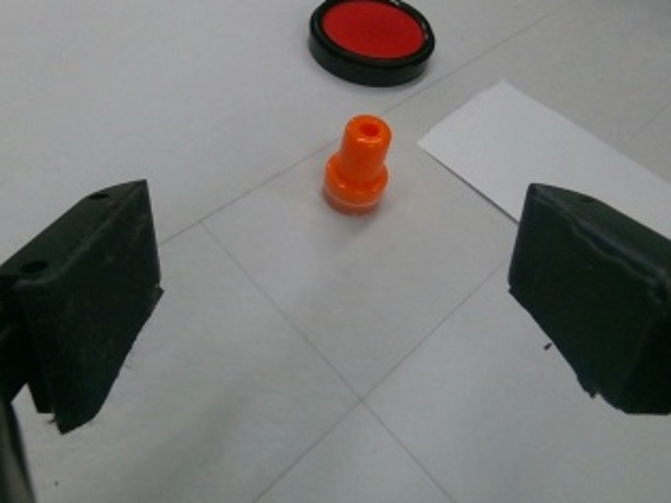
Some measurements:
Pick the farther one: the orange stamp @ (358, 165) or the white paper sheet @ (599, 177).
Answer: The white paper sheet.
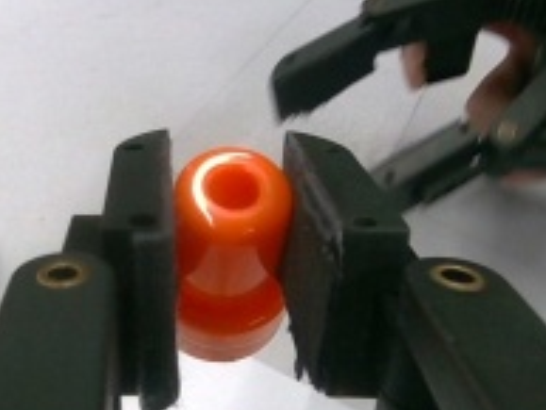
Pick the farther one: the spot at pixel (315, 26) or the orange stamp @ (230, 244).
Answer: The spot at pixel (315, 26).
